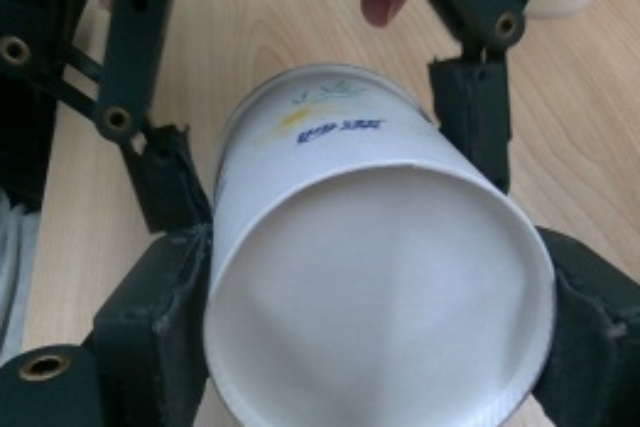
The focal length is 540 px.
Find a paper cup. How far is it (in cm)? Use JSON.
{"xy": [378, 327], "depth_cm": 8.1}
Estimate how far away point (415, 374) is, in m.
0.084
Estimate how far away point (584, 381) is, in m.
0.076
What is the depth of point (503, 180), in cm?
13.5
